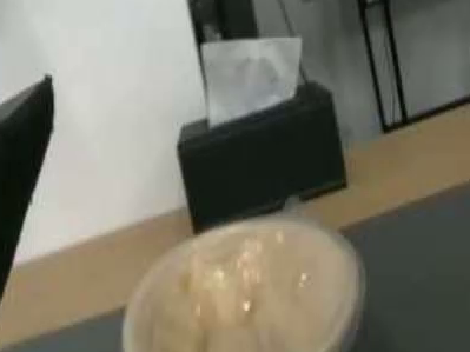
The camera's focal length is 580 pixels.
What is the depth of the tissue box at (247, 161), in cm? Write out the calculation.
Real size ≈ 19.4 cm
Edge pixels: (184, 183), (338, 131)
Size in the image = sqrt((338 - 184)^2 + (183 - 131)^2) = 163 px
Distance = focal length * real size / size in the image = 580 * 19.4 / 163 = 69.0 cm
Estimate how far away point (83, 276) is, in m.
0.72
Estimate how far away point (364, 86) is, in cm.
324.2
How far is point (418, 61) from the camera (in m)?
3.01
